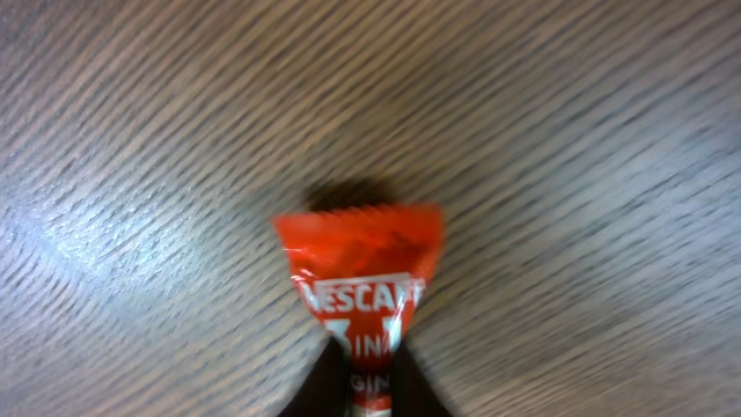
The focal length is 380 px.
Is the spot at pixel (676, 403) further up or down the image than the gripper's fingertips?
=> down
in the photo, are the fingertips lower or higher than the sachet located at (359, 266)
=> lower
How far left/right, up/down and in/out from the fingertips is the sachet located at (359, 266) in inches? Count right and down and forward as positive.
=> [-0.1, -1.1, -0.3]
